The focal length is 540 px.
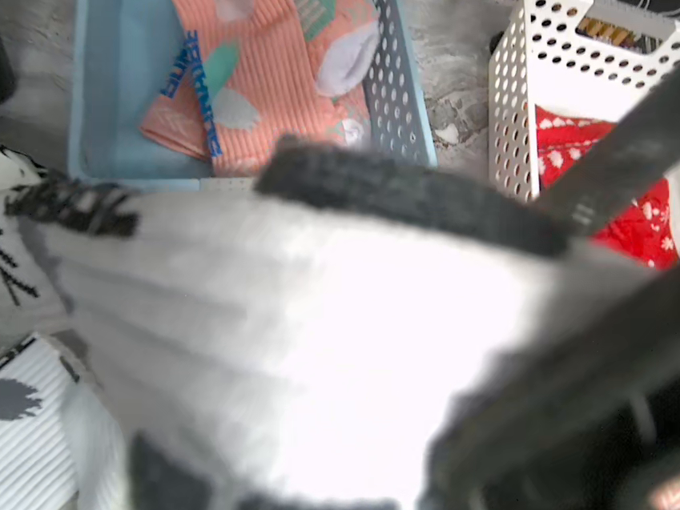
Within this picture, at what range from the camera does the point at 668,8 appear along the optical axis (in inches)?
23.09

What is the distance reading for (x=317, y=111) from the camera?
35.5 cm

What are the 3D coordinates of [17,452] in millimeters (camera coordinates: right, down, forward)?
(-174, 99, 303)

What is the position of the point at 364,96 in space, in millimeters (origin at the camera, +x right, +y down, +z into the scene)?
(20, -122, 431)

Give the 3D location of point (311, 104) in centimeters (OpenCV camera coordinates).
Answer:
(-1.8, -9.4, 35.3)

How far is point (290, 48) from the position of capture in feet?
1.184

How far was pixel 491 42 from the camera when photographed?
1.652 ft

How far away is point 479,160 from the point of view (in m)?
0.446

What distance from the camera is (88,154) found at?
30.5 centimetres

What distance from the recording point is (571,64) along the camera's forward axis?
19.18 inches

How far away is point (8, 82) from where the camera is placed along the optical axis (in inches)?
14.40

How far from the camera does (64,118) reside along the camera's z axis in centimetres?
38.1
